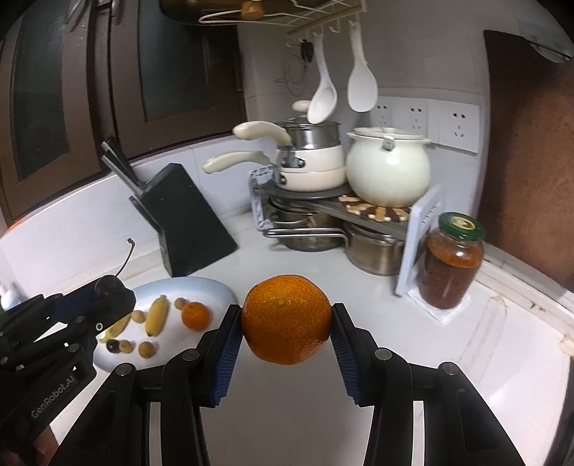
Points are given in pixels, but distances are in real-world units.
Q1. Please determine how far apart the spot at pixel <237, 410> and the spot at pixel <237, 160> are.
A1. Roughly 15.7 inches in a straight line.

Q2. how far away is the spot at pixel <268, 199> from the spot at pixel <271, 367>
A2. Close to 14.9 inches.

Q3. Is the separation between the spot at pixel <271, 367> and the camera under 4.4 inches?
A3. no

